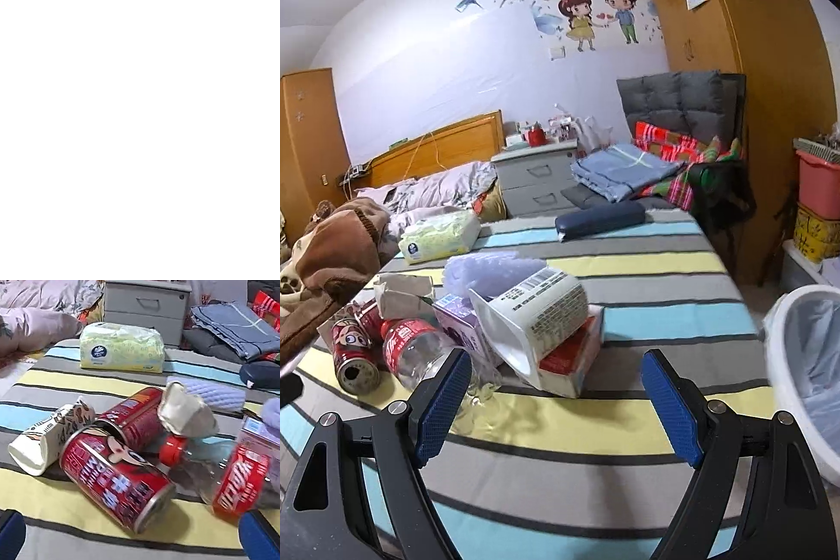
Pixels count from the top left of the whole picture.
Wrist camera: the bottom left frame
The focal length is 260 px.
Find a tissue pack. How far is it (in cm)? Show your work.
Position in the image: (121, 348)
Opposite edges: (78, 344), (164, 350)
Apparent span = √((164 − 78)² + (350 − 344)²) = 86 px
True span ≈ 13.4 cm
Depth = focal length × true span ÷ apparent span = 260 × 13.4 ÷ 86 = 40.5 cm
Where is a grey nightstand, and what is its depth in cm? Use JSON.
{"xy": [147, 303], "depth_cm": 106.5}
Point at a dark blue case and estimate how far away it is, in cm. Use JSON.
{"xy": [269, 376], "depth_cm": 42.1}
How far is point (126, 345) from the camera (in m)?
0.38
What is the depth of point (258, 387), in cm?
42.2
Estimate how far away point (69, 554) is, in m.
0.17
